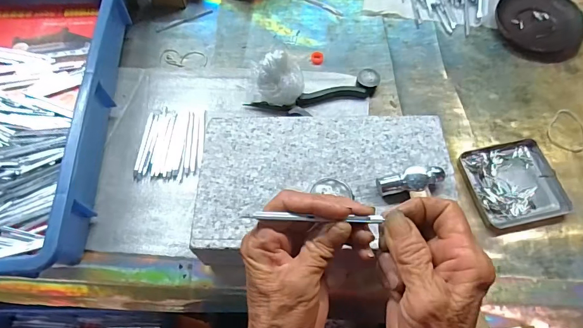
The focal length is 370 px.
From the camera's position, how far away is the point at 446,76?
0.512 meters

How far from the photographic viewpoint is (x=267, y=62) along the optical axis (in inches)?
17.52

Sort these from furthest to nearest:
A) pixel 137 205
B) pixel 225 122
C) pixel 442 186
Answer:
pixel 137 205
pixel 225 122
pixel 442 186

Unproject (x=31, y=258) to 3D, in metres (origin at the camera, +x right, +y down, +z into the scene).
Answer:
(-0.236, 0.085, 0.336)

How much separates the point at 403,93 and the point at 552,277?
0.268m

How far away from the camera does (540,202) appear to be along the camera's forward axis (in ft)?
1.379

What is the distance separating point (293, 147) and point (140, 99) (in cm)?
25.7

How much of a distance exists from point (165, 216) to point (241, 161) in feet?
0.415

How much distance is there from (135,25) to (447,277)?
55.8 cm

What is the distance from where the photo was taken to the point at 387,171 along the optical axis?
35.9 cm

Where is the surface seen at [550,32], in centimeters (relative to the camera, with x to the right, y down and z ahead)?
(37.8, -19.2, 54.0)

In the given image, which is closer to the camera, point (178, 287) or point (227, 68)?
point (178, 287)

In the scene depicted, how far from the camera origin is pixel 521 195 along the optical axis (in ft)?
1.391

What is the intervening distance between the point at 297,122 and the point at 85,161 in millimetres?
234

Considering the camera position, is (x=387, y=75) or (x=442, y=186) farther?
(x=387, y=75)

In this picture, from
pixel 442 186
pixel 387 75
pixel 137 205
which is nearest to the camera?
pixel 442 186

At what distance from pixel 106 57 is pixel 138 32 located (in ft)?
0.368

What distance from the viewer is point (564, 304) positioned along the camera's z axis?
0.383m

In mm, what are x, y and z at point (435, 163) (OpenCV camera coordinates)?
(141, 0, 361)

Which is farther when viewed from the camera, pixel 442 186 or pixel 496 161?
pixel 496 161

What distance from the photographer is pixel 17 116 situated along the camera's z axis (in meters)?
0.480

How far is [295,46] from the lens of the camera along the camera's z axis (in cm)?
54.5

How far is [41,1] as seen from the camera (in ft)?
1.828
